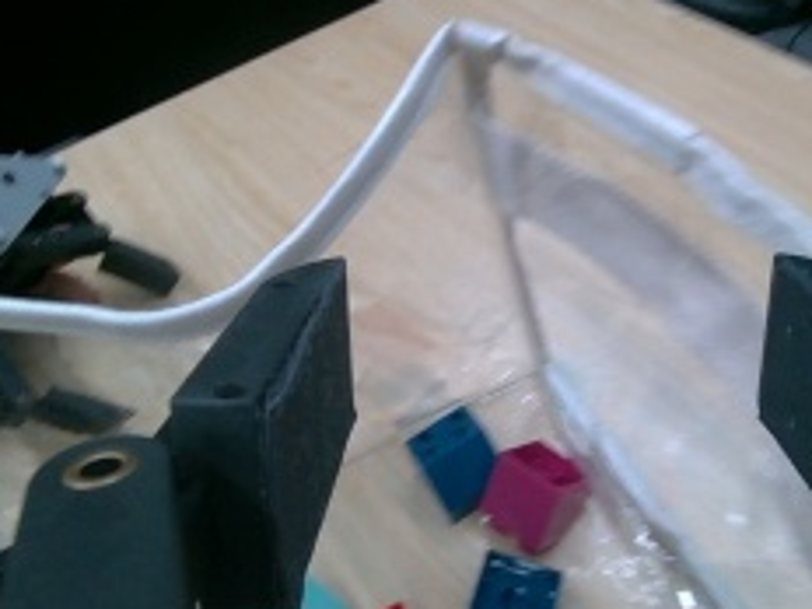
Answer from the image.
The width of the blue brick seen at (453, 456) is one inch.
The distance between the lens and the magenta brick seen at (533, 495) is twelve inches.
